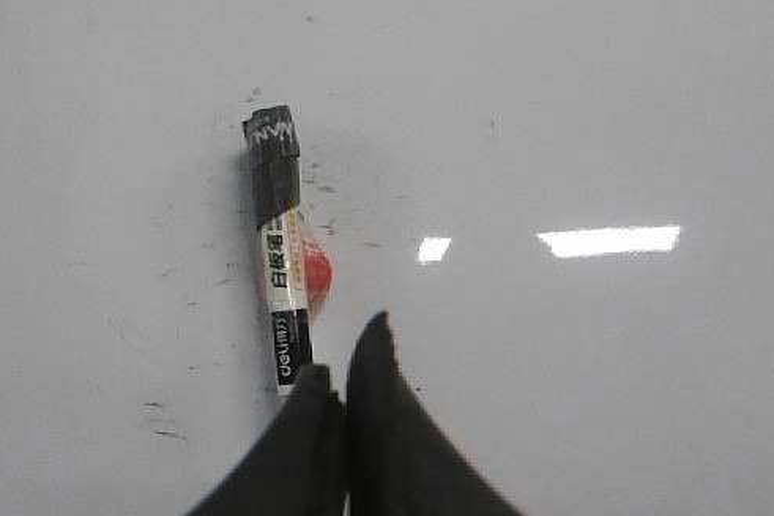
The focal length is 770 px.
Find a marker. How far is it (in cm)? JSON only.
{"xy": [268, 133], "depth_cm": 30.1}
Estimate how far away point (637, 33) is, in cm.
33.3
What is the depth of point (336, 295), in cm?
32.4
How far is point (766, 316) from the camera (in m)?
0.322
